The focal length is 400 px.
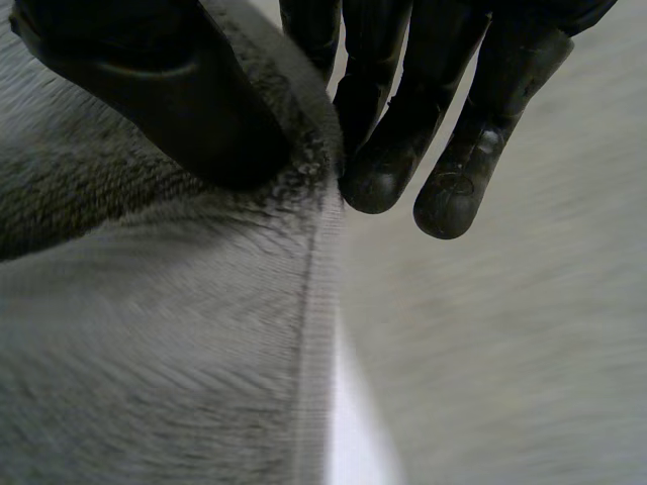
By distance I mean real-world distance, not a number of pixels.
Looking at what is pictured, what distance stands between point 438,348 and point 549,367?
0.14 m

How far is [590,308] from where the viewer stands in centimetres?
50.6

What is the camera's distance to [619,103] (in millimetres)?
472

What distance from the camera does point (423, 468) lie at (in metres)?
0.61

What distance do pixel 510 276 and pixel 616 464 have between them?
27.4cm

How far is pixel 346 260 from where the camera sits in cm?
62.2

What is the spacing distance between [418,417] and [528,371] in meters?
0.17

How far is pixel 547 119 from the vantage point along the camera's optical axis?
502 mm

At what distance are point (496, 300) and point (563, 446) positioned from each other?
8.42 inches

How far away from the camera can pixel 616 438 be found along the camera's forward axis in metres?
0.51

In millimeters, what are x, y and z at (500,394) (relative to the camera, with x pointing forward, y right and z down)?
(555, 254, 218)

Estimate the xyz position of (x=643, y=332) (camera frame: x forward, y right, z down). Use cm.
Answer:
(49.0, 40.2, 11.7)

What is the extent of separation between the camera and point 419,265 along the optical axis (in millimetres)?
579

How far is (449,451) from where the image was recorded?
1.935ft

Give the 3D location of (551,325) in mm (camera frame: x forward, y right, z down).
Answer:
(524, 307, 115)

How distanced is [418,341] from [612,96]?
1.313ft

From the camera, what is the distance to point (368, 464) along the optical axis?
566 mm

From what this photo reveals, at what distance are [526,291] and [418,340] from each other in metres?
0.16
